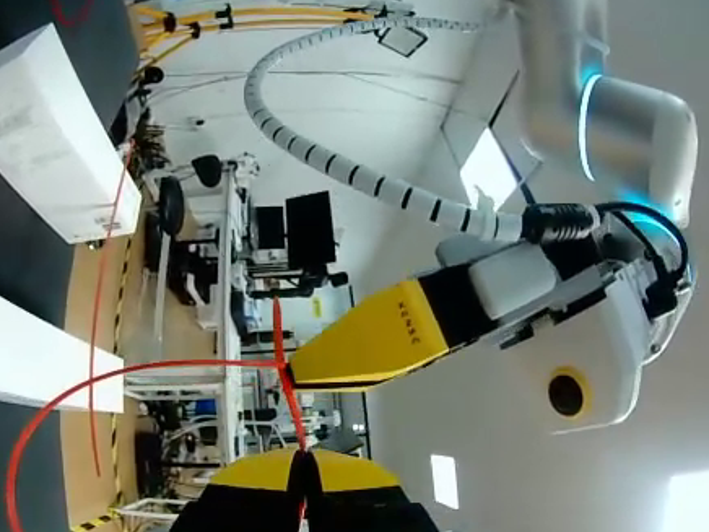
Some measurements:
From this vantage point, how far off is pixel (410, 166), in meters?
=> Estimated at 3.676 meters.
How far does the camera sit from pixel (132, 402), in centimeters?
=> It's 175.0 centimeters away.
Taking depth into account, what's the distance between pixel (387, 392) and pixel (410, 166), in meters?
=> About 3.245 meters, straight-line.
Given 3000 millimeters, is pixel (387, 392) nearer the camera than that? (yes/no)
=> no
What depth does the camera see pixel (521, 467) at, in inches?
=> I'd estimate 79.6 inches.
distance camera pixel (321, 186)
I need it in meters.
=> It's 3.742 meters away.
